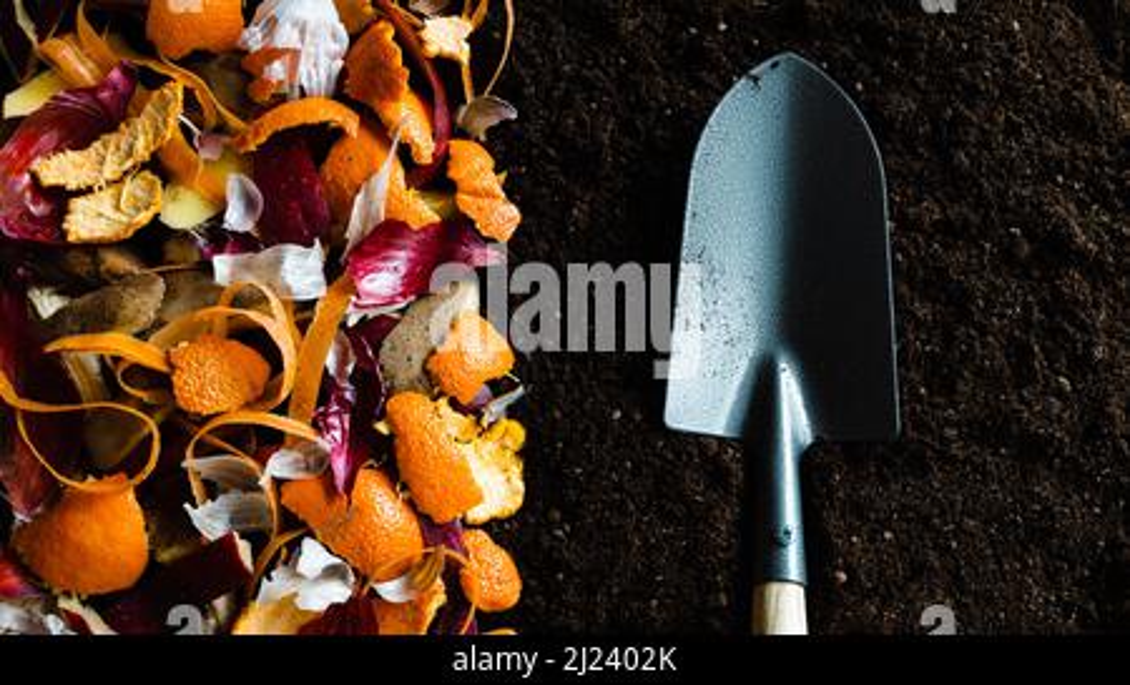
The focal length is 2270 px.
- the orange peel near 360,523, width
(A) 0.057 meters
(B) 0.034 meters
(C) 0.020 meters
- (B) 0.034 meters
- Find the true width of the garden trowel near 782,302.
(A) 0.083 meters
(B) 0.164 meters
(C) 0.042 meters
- (A) 0.083 meters
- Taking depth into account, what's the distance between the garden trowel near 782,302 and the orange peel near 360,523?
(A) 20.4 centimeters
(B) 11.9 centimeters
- (A) 20.4 centimeters
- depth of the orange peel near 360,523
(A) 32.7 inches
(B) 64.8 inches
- (A) 32.7 inches
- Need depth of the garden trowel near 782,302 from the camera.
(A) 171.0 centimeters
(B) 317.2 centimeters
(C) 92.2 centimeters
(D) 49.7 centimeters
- (C) 92.2 centimeters
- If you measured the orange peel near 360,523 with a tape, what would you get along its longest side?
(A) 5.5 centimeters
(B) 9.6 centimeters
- (A) 5.5 centimeters
